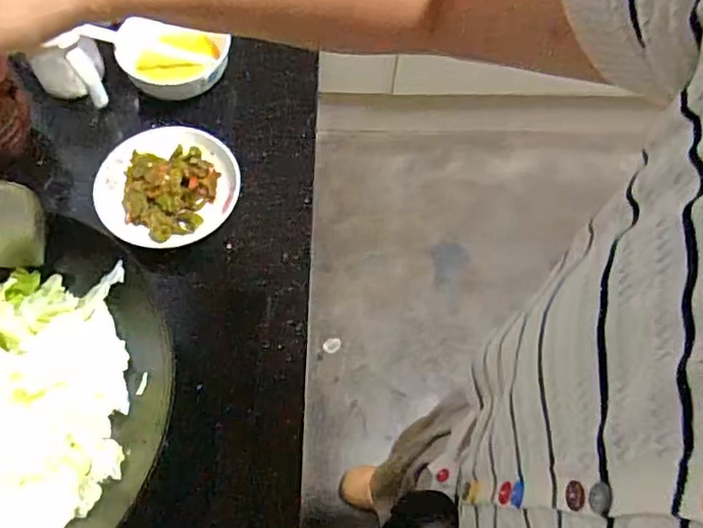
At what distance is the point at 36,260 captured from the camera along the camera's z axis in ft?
2.02

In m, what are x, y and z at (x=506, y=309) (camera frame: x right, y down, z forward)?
(0.387, 0.117, 1.621)

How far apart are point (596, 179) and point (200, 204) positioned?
4.423 feet

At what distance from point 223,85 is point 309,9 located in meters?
0.51

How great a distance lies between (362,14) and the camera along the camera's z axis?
37.6 centimetres

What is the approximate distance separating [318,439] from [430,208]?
0.71m

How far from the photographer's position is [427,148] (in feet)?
5.94

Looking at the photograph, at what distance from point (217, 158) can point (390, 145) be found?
3.530 ft

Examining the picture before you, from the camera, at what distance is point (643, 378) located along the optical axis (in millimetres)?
256

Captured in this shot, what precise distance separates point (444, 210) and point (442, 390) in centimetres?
51.4

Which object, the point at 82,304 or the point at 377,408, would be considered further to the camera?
the point at 377,408

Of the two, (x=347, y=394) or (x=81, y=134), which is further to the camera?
(x=347, y=394)

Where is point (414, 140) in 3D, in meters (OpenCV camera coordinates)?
(0.175, -0.358, 1.814)

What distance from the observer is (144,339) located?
59.9cm

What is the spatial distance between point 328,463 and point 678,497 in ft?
4.03

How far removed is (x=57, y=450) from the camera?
0.52 meters

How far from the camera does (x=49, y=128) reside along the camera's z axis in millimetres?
810

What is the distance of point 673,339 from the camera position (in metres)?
0.25

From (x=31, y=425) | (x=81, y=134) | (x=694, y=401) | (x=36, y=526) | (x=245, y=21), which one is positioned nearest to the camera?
(x=694, y=401)

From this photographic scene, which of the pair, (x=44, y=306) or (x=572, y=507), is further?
(x=44, y=306)

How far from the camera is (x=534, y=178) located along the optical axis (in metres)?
1.79

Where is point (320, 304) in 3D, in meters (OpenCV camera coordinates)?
(-0.084, 0.104, 1.575)

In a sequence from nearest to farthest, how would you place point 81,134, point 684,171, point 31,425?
point 684,171 → point 31,425 → point 81,134
